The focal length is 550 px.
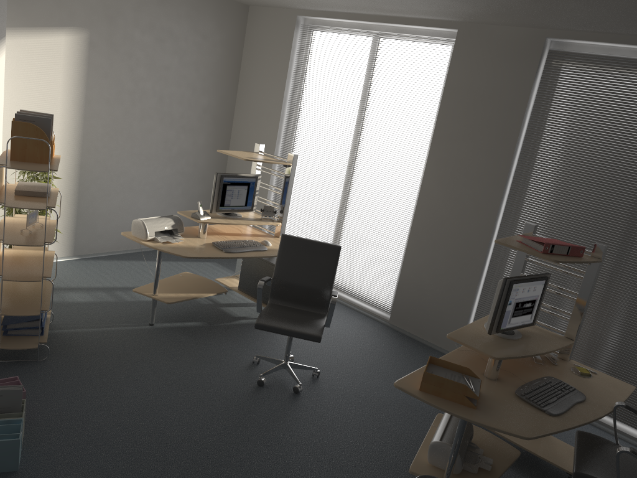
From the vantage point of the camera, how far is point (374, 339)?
17.4ft

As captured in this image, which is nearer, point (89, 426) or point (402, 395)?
point (89, 426)

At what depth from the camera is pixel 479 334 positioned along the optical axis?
352 centimetres

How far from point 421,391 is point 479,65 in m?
3.14

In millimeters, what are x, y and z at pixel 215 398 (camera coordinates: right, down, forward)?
(-723, 1116, 3872)

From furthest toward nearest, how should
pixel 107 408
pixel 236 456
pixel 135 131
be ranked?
pixel 135 131
pixel 107 408
pixel 236 456

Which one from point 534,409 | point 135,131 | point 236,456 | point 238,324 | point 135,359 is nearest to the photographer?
point 534,409

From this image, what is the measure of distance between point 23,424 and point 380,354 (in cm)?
292

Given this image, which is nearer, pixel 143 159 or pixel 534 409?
pixel 534 409

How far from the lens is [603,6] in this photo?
3.40 meters

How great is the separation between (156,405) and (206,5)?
448cm

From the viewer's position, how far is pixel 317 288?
4.32 meters

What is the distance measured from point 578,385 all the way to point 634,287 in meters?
1.33

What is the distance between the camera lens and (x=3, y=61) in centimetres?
401

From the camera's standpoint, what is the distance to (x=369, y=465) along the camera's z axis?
3.47m

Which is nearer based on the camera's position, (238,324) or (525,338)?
(525,338)

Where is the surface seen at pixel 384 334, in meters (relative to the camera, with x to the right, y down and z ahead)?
(0.65, 0.95, 5.47)

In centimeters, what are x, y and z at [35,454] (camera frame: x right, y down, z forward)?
(-156, 118, 303)

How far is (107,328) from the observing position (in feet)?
14.9

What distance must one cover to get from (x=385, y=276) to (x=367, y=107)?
1.77 meters

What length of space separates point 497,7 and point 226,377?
3.38 meters

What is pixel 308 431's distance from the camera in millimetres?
3700

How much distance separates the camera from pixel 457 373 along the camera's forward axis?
10.2 feet
